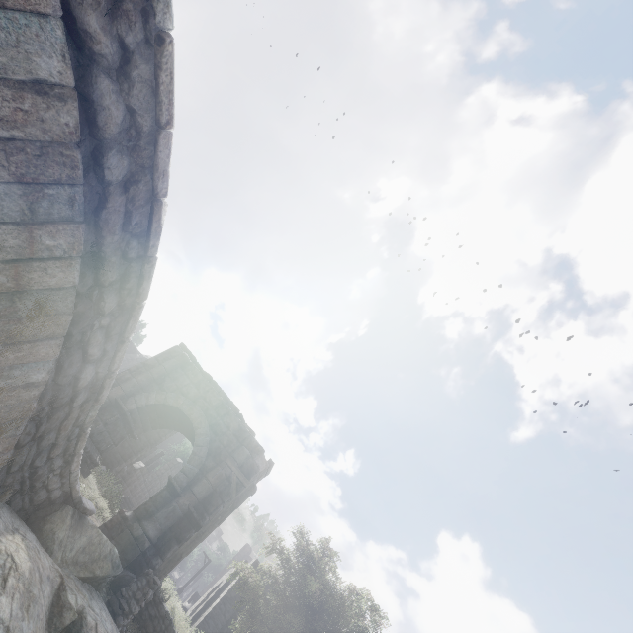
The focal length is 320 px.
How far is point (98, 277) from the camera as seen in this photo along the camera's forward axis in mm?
3500

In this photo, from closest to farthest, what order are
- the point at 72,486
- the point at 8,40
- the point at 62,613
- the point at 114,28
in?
the point at 8,40 → the point at 114,28 → the point at 62,613 → the point at 72,486

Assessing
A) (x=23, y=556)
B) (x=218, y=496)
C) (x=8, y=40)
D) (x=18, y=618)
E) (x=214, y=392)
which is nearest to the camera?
(x=8, y=40)

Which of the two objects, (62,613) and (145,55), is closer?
(145,55)

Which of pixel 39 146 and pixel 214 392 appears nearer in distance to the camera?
pixel 39 146

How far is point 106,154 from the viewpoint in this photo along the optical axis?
2.72 meters

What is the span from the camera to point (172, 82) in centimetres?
265

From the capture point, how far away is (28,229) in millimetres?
2664

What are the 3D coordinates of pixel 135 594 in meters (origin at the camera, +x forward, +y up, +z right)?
(8.59, -7.56, -4.93)

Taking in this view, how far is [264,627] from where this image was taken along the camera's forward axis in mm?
17875

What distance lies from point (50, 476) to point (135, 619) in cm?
780

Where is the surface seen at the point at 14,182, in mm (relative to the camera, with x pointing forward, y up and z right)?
(2396, 1015, -2288)

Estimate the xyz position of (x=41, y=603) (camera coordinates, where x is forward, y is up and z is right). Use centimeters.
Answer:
(486, -441, -423)

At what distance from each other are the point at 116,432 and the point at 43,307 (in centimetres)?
1359

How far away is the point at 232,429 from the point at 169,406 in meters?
3.04

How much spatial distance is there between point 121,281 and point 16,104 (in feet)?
6.43

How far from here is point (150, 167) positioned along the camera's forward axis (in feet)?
10.0

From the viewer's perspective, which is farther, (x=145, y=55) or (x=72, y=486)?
(x=72, y=486)

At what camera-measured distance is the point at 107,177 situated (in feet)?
9.35

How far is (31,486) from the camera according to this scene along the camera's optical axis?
17.8 ft

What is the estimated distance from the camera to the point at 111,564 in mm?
7094

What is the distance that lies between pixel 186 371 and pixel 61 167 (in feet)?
46.9

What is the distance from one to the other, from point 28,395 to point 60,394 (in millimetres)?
471
